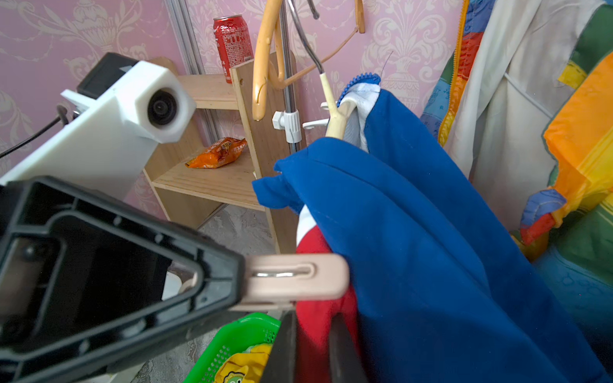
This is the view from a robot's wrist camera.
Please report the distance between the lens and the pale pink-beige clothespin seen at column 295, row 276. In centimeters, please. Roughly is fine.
9 centimeters
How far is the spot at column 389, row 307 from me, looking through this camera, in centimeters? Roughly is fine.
9 centimeters
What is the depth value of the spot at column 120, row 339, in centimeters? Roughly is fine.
8 centimeters
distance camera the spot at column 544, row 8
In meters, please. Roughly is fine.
0.24 meters
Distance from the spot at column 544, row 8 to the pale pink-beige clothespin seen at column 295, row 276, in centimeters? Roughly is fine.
34 centimeters
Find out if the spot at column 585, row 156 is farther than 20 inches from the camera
no
